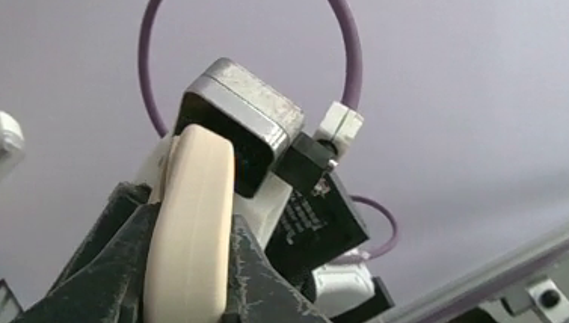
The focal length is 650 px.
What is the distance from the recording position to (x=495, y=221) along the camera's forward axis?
898 millimetres

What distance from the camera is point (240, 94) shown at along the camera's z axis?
23.6 centimetres

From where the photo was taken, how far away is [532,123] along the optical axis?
87.6 centimetres

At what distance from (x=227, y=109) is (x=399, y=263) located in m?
0.701

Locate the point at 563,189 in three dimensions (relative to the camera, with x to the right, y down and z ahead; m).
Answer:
(0.369, 0.035, 0.902)

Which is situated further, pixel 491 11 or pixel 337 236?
pixel 491 11

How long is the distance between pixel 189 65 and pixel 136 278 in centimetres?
71.5

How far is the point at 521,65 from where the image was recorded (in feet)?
2.813

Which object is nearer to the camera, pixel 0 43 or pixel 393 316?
pixel 0 43

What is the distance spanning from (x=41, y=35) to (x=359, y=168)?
435 millimetres

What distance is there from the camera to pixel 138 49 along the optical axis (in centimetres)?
78.1

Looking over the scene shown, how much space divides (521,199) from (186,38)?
49.1 centimetres

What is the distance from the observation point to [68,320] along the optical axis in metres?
0.082

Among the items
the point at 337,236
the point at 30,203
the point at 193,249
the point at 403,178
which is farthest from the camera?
the point at 403,178

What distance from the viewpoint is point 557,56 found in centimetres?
86.2

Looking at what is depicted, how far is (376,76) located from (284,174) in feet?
1.999

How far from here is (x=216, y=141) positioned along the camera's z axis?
0.424 feet

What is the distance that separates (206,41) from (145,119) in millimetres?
124

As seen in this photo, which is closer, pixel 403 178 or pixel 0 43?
pixel 0 43

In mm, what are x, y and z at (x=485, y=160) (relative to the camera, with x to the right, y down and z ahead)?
(261, -3, 878)

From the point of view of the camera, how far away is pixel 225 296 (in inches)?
3.76

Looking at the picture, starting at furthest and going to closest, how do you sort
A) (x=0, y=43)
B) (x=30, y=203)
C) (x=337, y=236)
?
(x=30, y=203) > (x=0, y=43) > (x=337, y=236)

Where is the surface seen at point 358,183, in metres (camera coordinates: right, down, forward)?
(0.094, 0.027, 0.861)
